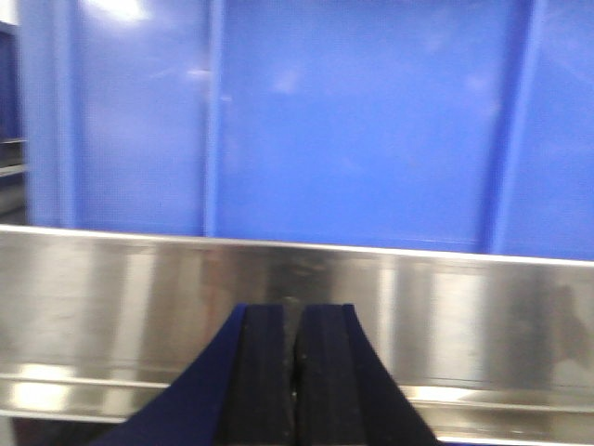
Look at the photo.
<question>Locate a blue bin with one point.</question>
<answer>(x=371, y=122)</answer>
<question>How far would I have to move to get from the point at (x=140, y=265) to the point at (x=19, y=316) in a straight line? Give it in centimetres.</question>
<answer>Just about 6.1 centimetres.</answer>
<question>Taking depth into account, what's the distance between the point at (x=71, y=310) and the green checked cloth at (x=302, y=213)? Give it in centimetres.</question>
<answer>I can't tell, because I don't see any green checked cloth.</answer>
